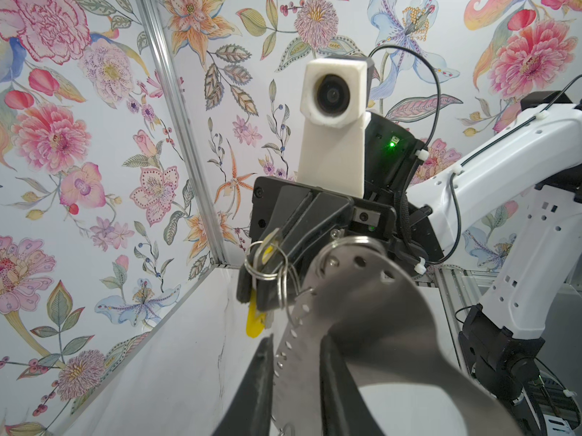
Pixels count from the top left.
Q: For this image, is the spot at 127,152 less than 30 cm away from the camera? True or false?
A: false
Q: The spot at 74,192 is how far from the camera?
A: The spot at 74,192 sits about 54.1 cm away.
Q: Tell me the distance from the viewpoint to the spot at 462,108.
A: Depth: 52.7 cm.
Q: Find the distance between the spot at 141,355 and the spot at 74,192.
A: 38.3 cm
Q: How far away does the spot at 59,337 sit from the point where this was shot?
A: Close to 52.5 cm.
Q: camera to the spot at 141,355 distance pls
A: It's about 60.7 cm away.
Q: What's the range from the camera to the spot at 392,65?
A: 54.0 cm or so.
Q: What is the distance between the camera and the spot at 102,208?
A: Approximately 59.4 cm.
